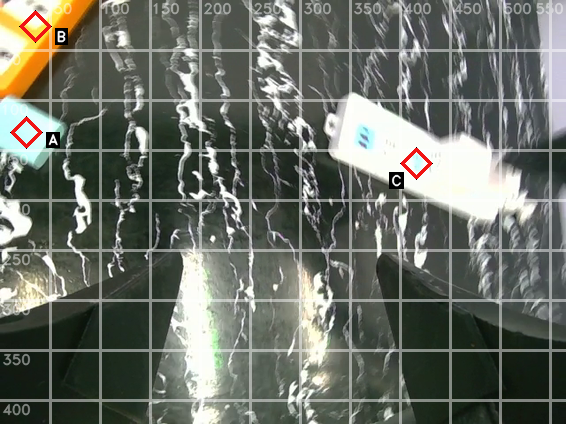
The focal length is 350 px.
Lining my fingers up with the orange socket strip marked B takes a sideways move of 20 cm to the left.
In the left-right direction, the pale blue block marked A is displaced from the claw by 21 cm to the left.
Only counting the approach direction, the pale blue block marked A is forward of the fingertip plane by 15 cm.
